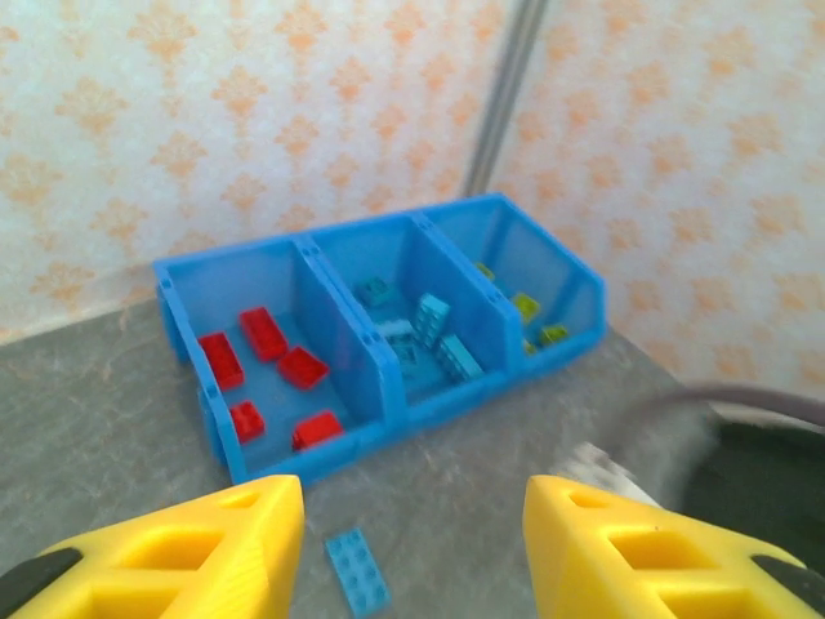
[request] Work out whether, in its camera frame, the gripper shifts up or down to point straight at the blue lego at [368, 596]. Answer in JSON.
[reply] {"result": "down"}
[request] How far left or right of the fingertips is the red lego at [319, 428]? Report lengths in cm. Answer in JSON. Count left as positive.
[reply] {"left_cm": 9}
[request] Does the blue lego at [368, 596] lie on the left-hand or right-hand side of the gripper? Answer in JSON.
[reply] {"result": "left"}
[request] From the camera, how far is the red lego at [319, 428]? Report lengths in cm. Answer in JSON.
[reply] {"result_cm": 48}
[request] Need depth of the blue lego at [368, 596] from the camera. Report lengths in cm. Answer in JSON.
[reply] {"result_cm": 40}
